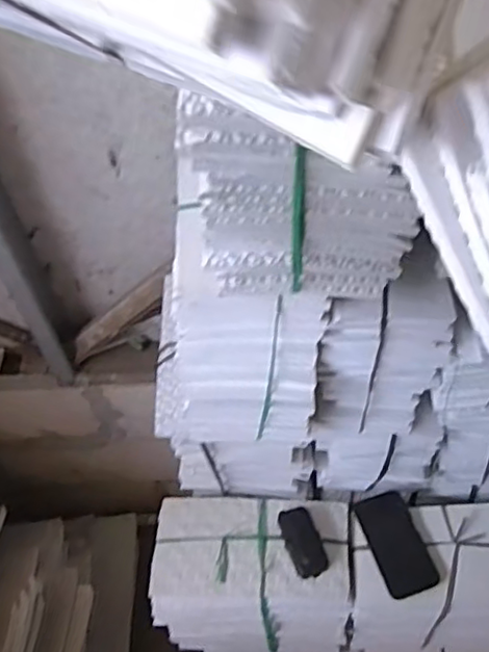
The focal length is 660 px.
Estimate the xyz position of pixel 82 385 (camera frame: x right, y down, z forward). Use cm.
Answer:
(-28.6, 11.5, 123.0)

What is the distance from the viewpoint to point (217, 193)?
570 mm

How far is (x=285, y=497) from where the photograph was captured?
3.266ft

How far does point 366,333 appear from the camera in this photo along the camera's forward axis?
73.1cm

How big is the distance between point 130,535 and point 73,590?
10.72 inches

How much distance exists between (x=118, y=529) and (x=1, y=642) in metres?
0.418

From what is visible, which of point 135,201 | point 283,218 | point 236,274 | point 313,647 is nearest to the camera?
point 283,218

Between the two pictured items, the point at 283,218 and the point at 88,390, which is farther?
the point at 88,390

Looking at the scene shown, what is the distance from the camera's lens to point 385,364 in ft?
2.574

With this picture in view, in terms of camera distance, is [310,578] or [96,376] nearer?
[310,578]

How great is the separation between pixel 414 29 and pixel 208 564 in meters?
0.819

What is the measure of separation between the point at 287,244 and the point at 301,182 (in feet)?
0.258

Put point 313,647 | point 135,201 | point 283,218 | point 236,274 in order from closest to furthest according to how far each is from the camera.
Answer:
1. point 283,218
2. point 236,274
3. point 135,201
4. point 313,647

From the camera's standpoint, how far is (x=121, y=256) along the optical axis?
110.8 centimetres

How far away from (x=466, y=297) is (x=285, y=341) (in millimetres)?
406

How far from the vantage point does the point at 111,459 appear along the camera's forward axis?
1507 millimetres

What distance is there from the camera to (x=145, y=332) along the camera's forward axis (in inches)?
47.29

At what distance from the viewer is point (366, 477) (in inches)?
38.05

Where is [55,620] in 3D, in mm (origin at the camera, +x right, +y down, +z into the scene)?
(-352, 556, 1215)

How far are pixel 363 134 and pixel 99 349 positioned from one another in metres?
0.988

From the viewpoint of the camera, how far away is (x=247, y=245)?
62.4cm

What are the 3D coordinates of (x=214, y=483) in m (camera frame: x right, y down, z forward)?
(-0.043, 0.242, 0.987)

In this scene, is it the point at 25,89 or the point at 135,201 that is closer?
the point at 25,89
